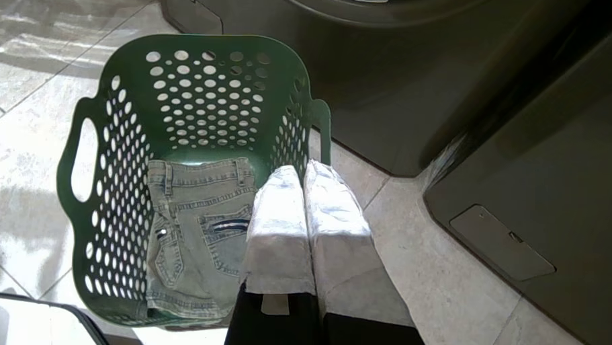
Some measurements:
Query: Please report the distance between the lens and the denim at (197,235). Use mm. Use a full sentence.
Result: The range from the camera to the denim at (197,235) is 726 mm.
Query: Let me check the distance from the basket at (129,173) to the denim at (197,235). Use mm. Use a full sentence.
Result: The Euclidean distance from the basket at (129,173) to the denim at (197,235) measures 159 mm.
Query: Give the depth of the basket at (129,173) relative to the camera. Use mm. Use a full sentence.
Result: The estimated depth of the basket at (129,173) from the camera is 641 mm.
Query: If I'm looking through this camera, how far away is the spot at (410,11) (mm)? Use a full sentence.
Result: The distance between the lens and the spot at (410,11) is 583 mm.
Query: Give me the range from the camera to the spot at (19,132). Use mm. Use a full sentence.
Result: Along the camera's viewing axis, the spot at (19,132) is 813 mm out.
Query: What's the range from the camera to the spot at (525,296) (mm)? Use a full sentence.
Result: The spot at (525,296) lies at roughly 853 mm from the camera.
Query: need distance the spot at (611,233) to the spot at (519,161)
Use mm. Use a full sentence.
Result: Taking depth into account, the spot at (611,233) and the spot at (519,161) are 144 mm apart.
